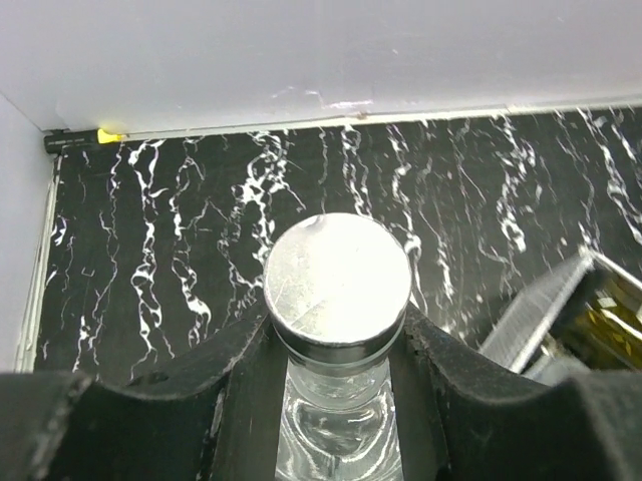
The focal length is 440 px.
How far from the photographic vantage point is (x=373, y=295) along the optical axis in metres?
0.099

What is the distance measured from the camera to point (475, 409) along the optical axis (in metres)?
0.045

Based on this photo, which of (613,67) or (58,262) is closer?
(58,262)

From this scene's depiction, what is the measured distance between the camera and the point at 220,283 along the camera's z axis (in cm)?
51.2

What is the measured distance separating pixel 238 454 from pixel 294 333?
0.094ft

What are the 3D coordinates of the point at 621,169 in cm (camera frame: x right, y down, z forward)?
(40.4, -9.5, 55.8)

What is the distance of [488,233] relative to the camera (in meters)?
0.528

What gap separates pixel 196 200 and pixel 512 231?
0.397 metres

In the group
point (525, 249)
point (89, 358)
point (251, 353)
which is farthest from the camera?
point (525, 249)

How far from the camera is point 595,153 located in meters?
0.567

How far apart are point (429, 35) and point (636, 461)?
1.791 ft

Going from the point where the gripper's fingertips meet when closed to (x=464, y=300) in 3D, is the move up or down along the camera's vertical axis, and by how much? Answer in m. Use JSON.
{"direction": "down", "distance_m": 0.051}

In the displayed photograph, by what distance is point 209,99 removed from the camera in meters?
0.566

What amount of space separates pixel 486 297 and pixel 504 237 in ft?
0.268

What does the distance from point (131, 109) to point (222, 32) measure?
175 mm

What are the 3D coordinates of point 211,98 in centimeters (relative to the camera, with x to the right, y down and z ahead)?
(-14.0, -18.2, 56.6)

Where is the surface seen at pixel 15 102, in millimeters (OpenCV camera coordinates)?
(-372, -168, 546)

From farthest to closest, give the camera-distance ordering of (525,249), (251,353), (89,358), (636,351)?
(525,249)
(89,358)
(636,351)
(251,353)

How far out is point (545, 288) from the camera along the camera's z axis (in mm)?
406

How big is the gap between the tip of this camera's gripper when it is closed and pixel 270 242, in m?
0.386

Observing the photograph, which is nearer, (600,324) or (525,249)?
(600,324)

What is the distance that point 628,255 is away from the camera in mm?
513

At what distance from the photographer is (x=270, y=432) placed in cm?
10.4

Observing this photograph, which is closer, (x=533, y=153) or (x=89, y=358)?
(x=89, y=358)

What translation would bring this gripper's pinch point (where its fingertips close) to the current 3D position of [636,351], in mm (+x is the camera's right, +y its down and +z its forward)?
(228, 63, 155)

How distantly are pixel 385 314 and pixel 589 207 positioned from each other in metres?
0.554

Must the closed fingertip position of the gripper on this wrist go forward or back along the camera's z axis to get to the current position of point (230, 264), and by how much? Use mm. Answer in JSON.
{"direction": "forward", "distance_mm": 371}
